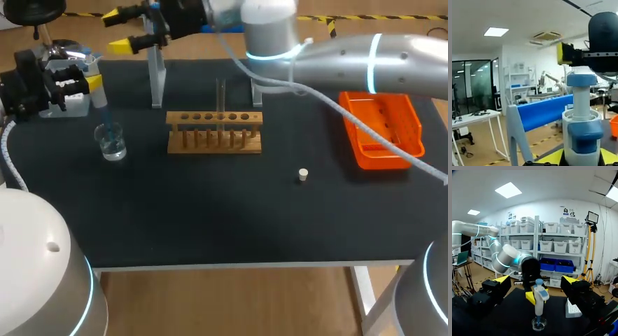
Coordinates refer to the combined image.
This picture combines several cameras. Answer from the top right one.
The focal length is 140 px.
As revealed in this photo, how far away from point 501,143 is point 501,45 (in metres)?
3.702

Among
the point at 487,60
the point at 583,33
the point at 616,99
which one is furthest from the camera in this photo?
the point at 487,60

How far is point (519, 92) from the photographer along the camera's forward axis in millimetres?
5167

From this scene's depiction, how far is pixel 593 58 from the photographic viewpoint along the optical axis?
8.10 inches

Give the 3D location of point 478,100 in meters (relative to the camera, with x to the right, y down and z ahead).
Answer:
(-2.499, 0.679, 5.639)

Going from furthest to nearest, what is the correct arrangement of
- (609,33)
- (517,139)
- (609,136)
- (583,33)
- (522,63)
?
(522,63) → (583,33) → (609,136) → (517,139) → (609,33)

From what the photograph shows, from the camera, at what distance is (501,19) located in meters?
3.062

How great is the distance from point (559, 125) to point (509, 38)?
10.443 ft

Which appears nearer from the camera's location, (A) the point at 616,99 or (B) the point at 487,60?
(A) the point at 616,99

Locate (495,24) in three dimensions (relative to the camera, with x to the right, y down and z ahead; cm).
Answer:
(-111.1, -147.8, 327.4)

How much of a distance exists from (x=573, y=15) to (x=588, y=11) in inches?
15.66

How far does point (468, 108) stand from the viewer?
208.03 inches

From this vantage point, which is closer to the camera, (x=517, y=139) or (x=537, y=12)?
(x=517, y=139)

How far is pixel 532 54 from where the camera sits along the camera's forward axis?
18.925 feet

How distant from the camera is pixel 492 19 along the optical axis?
299.9 centimetres

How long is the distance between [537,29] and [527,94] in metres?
2.434

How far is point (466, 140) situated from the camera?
9.305 feet

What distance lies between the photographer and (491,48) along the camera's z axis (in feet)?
17.614

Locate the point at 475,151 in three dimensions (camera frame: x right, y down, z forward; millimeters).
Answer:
(-1229, 1194, 2224)

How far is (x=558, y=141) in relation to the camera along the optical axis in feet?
7.661

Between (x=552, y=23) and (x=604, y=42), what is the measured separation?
11.929 feet

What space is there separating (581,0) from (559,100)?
255.5cm
